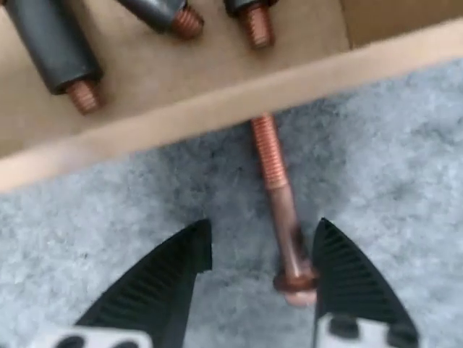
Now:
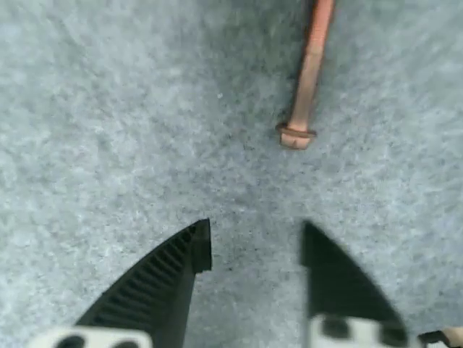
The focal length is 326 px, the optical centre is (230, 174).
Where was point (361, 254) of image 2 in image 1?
out of view
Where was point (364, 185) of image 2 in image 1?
out of view
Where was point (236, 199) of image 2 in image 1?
out of view
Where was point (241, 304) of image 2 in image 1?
out of view
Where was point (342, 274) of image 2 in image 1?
on the gripper
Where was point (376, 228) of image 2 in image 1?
out of view
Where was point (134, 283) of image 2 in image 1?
on the gripper
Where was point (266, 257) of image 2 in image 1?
out of view
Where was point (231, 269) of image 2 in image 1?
out of view
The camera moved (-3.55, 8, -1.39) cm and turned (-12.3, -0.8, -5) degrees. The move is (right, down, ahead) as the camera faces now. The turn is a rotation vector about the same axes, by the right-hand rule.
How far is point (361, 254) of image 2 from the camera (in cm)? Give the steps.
In image 1: out of view, so can't triangulate
Estimated depth ~ 20.4 cm
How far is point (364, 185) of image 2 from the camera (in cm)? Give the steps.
In image 1: out of view, so can't triangulate
Estimated depth ~ 18.6 cm
